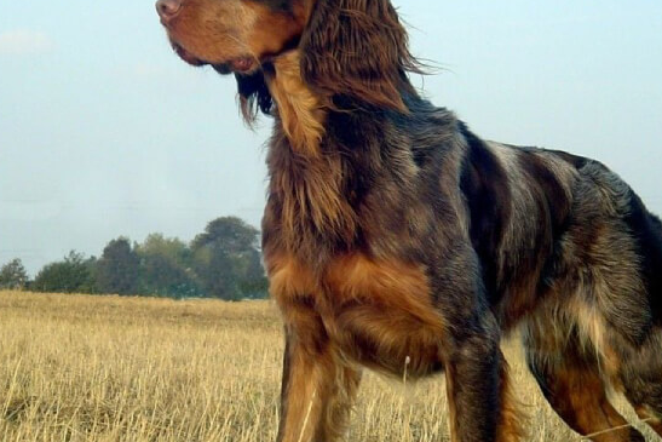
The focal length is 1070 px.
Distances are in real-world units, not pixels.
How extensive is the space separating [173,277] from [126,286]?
13.6 ft

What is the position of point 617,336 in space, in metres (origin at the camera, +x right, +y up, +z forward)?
(1.45, -0.58, 5.40)

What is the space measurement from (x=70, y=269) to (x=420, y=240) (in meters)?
43.7

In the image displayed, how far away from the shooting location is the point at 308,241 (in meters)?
4.22

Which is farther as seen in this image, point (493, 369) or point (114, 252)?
point (114, 252)

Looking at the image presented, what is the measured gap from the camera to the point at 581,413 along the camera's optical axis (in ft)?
18.7

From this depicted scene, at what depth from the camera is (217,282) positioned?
5594 centimetres

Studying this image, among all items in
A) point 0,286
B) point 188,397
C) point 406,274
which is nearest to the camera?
point 406,274

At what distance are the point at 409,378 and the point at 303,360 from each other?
17.7 inches

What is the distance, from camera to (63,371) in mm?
8472

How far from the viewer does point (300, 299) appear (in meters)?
4.27

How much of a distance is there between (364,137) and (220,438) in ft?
5.33

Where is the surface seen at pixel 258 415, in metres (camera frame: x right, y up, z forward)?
(-0.43, -1.16, 6.39)

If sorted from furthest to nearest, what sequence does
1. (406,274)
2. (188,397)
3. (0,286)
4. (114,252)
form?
(114,252) → (0,286) → (188,397) → (406,274)

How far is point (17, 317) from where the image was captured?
55.5 ft

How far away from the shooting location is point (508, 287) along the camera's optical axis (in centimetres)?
499

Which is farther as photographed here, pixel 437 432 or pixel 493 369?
pixel 437 432

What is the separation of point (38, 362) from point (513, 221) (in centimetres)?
522

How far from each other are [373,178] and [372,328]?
59 cm

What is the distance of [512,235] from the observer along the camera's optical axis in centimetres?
492

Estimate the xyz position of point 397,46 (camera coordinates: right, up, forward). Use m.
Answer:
(0.27, 0.72, 4.41)

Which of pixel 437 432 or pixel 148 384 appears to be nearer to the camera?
pixel 437 432

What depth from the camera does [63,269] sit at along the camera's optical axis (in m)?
46.2
